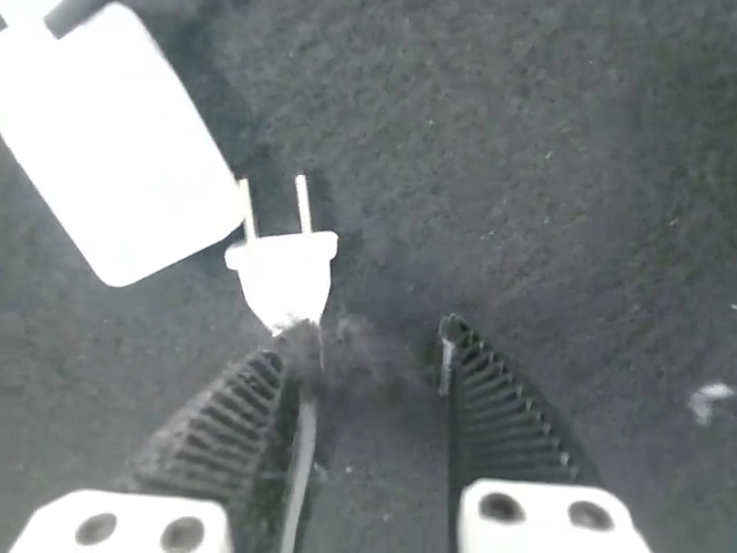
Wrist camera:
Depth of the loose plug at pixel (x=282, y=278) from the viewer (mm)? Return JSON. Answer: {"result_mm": 122}
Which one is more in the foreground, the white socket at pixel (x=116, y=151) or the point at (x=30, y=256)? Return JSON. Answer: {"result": "white socket at pixel (x=116, y=151)"}
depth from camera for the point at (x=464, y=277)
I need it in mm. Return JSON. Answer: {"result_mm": 131}
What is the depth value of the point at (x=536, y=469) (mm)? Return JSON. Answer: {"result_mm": 84}
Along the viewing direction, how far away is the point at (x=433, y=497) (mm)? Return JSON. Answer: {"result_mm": 154}
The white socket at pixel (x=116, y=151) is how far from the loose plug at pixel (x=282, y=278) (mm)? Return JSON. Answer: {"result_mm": 43}
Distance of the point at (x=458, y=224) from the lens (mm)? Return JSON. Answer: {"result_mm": 126}
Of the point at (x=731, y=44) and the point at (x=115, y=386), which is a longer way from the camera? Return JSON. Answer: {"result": "point at (x=115, y=386)"}
